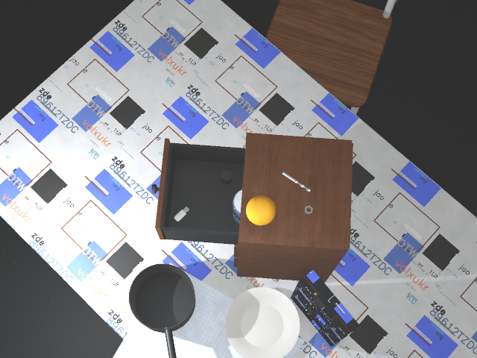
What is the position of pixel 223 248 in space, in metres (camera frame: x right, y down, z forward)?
(-0.049, 0.225, 2.457)

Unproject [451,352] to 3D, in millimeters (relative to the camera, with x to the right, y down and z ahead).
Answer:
(663, 540, 2367)

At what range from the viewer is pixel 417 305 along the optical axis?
240.8 centimetres

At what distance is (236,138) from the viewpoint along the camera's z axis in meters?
2.568

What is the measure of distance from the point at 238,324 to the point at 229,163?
1.776 feet

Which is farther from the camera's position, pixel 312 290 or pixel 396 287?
pixel 396 287

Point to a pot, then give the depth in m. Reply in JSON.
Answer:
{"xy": [162, 300], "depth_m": 2.402}

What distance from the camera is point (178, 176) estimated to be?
216.0 cm

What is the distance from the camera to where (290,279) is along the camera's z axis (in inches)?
95.04

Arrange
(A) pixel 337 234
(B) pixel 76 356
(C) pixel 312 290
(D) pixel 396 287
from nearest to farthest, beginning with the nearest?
(A) pixel 337 234
(C) pixel 312 290
(D) pixel 396 287
(B) pixel 76 356

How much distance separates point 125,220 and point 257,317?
53.1cm

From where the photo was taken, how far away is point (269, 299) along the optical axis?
7.874ft

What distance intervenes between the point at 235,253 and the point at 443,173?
137.4cm

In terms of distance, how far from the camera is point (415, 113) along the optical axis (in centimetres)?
331.4

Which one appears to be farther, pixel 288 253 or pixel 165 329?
pixel 165 329

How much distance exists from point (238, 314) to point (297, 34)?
113.2 centimetres

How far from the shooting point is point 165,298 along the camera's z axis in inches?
94.63

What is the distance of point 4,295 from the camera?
3069 millimetres
